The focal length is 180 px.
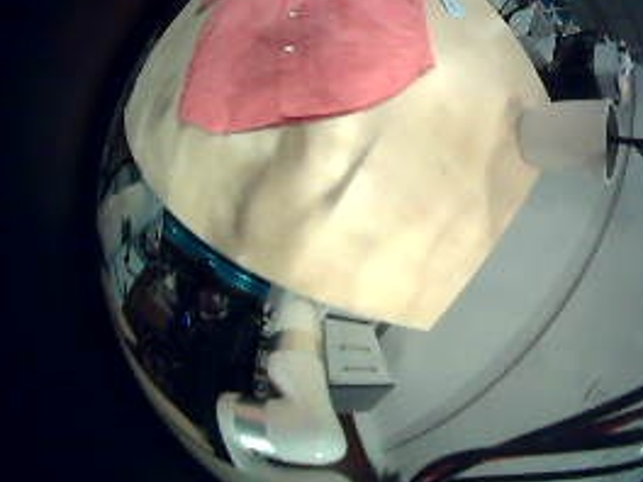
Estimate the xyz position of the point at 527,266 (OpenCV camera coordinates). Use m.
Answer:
(0.828, 0.153, 0.432)

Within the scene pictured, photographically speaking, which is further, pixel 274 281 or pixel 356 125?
pixel 274 281

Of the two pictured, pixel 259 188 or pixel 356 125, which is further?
pixel 259 188

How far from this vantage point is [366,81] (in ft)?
0.731

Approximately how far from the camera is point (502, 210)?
0.902 feet

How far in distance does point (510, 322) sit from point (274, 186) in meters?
0.944

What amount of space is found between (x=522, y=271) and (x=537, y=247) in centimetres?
13.7

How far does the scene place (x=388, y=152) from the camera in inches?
10.40

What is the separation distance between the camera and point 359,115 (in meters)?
0.248

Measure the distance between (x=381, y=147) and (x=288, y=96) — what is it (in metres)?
0.168

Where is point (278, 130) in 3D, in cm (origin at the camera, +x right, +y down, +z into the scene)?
(-8.0, -15.9, 27.2)

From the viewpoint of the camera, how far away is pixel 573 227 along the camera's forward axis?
0.770 ft

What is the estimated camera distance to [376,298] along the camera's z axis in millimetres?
388

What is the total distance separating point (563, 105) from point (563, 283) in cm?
69.0

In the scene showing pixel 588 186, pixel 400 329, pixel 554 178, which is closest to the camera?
pixel 588 186

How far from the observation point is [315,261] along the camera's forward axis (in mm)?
356

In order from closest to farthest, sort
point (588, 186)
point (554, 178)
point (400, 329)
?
1. point (588, 186)
2. point (554, 178)
3. point (400, 329)

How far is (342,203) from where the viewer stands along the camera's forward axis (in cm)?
30.8

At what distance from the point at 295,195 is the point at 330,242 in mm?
96

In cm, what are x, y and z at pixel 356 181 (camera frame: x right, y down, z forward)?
(5.2, -9.6, 29.1)

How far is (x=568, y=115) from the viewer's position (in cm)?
5.7

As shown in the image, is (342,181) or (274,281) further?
(274,281)

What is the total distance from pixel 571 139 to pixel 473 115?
0.669ft
